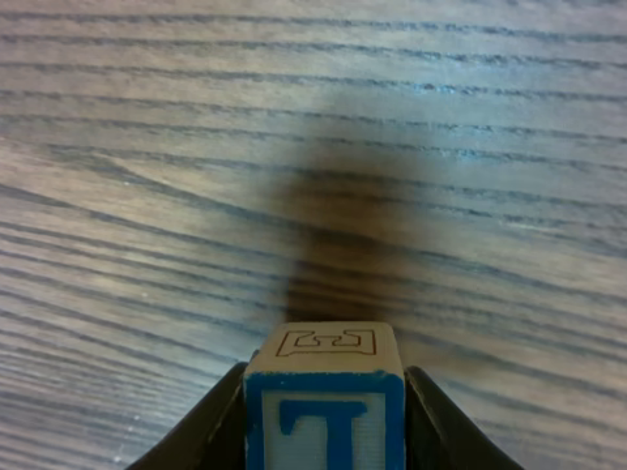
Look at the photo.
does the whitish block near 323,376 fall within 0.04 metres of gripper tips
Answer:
yes
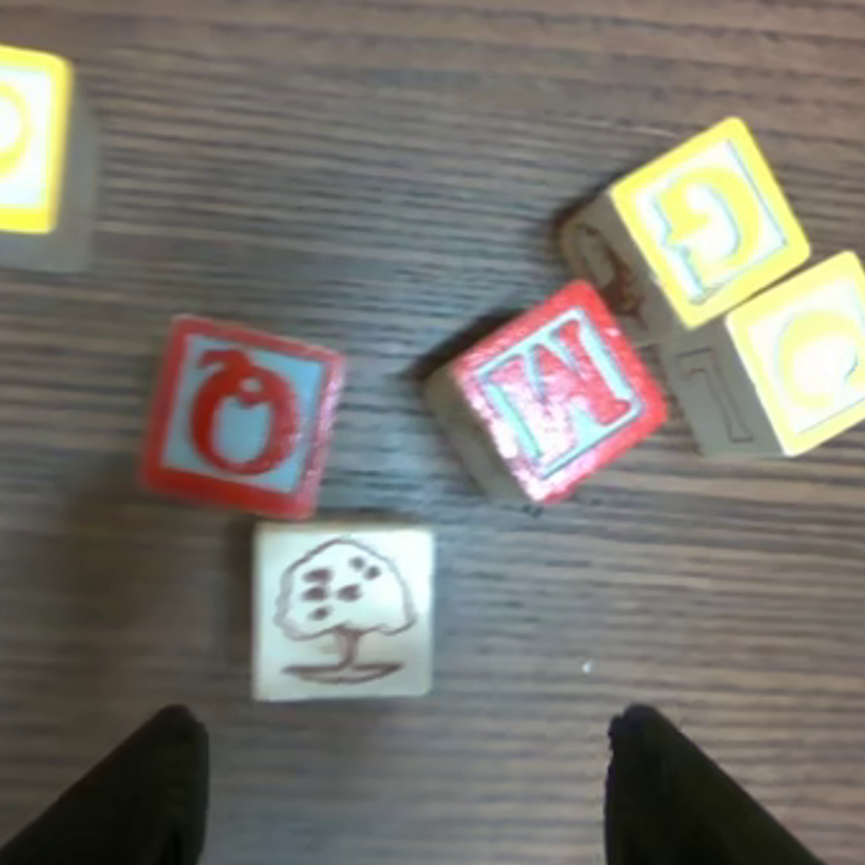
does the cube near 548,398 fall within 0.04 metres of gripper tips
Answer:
no
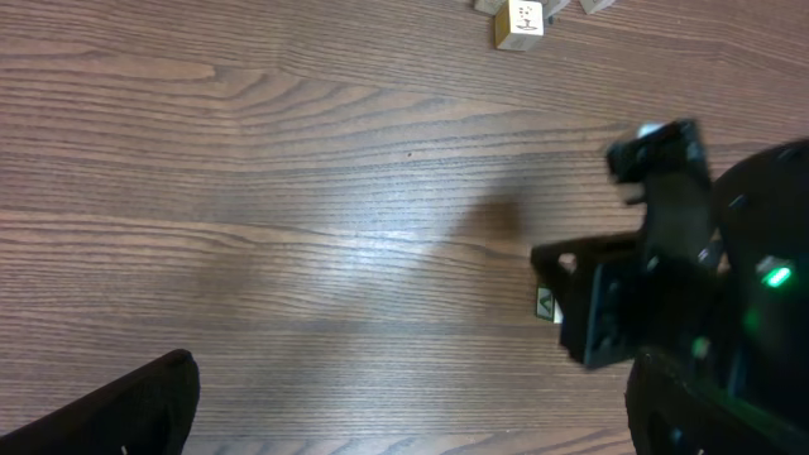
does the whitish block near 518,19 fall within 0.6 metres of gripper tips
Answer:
yes
